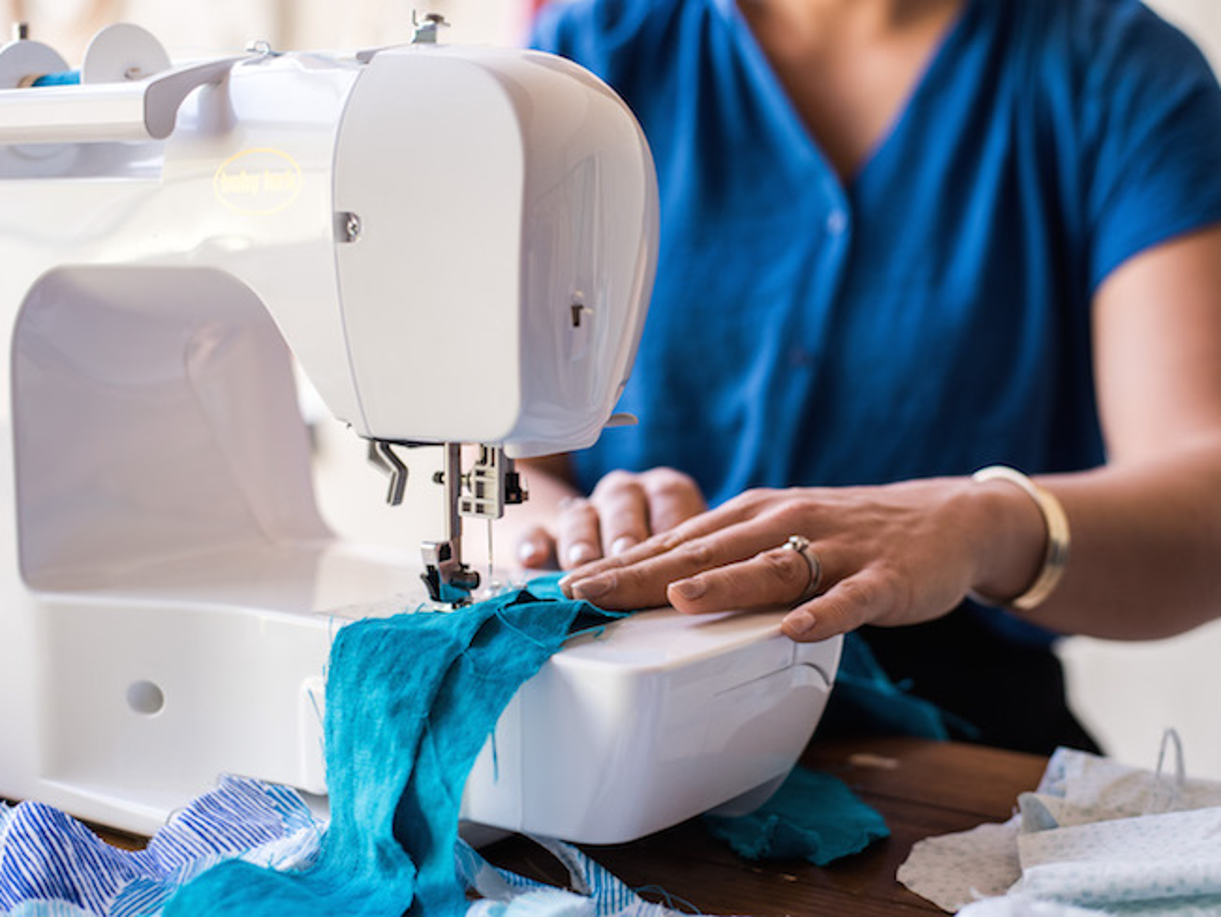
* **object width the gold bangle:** 6.3 centimeters
